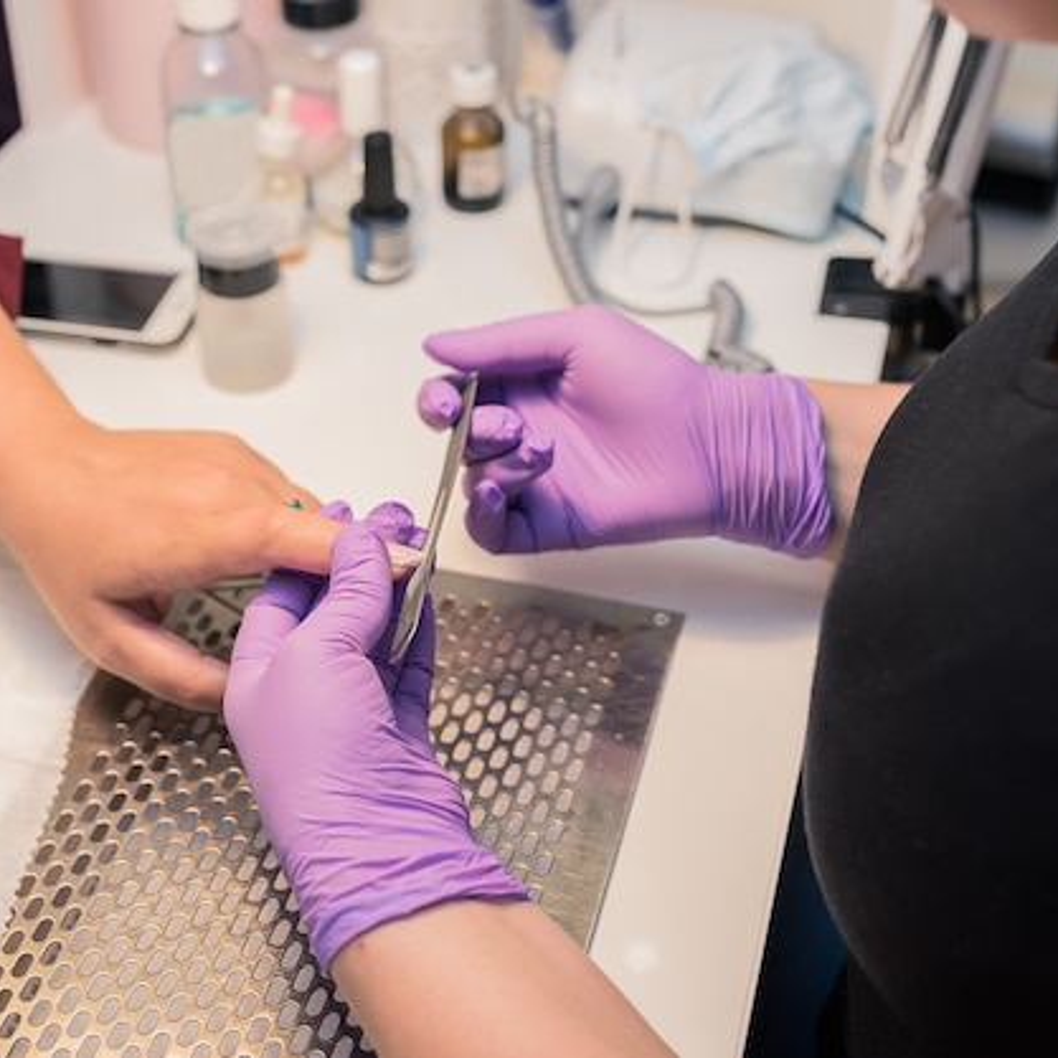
Question: Determine whether the nail polish bottle seen at (379,219) is wider than 0.017 meters.
Answer: Yep.

Question: Width across the transparent bottle seen at (239,298), please. In meters, please. Reply in plain English.
Answer: The transparent bottle seen at (239,298) is approximately 0.041 meters in width.

Question: What would the nail polish bottle seen at (379,219) measure tip to tip? In meters, please. Reply in plain English.
Answer: The real-world length of the nail polish bottle seen at (379,219) comes to approximately 0.076 meters.

Question: From end to end, how long is the transparent bottle seen at (239,298)? In meters, please. Reply in plain English.
Answer: Along its longest axis, the transparent bottle seen at (239,298) measures 0.089 meters.

Question: For my depth test, please say which of the stainless steel tool seen at (435,526) and the coiled cable is the farther object. Reply in plain English.
Answer: Of the stainless steel tool seen at (435,526) and the coiled cable, the more remote from the camera is the coiled cable.

Question: Depth estimate for the transparent bottle seen at (239,298), please. In meters, please. Reply in plain English.
Answer: The camera's distance to the transparent bottle seen at (239,298) comes out to 1.038 meters.

